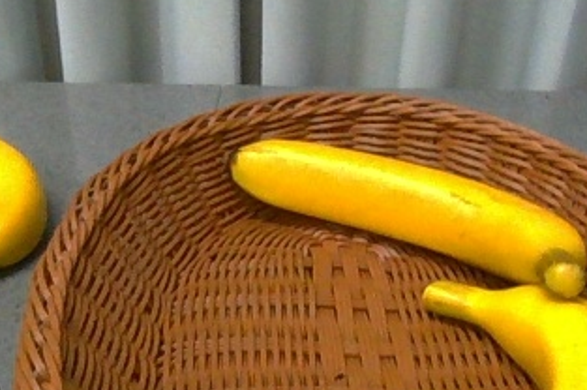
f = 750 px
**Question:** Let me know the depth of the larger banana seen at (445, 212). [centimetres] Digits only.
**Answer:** 35.9

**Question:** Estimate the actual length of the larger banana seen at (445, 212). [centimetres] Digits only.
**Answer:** 17.5

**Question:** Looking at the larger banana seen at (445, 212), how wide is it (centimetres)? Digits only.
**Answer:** 3.7

